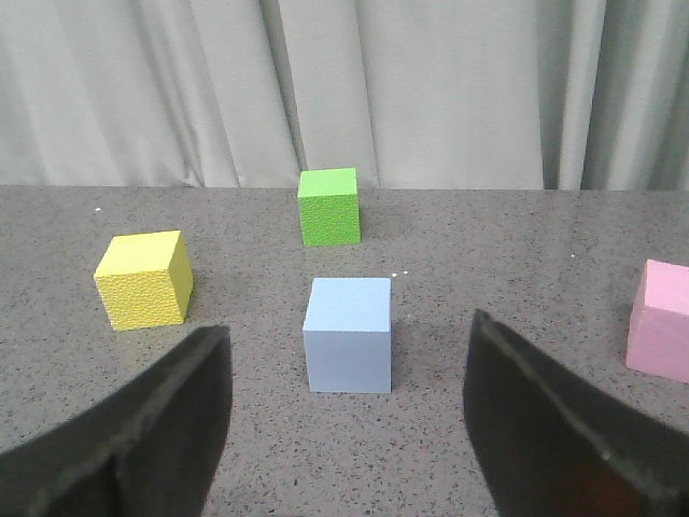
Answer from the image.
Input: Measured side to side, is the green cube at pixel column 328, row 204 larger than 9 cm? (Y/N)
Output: N
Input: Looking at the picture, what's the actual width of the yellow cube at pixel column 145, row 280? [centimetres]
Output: ~8.7 cm
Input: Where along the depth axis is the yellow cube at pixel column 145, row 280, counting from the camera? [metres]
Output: ~0.439 m
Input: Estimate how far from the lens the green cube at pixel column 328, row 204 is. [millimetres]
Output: ~530 mm
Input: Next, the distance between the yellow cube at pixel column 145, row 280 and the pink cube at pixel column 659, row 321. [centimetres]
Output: ~38.6 cm
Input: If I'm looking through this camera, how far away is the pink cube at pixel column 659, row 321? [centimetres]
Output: ~36.0 cm
